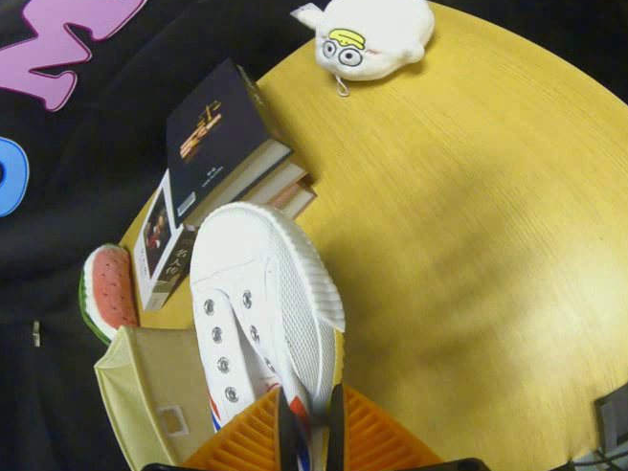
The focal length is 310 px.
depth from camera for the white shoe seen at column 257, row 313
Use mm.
146
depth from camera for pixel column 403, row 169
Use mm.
340
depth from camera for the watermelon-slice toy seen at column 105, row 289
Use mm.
610
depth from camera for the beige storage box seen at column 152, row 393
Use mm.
259
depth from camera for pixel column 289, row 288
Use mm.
139
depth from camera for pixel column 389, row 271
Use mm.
320
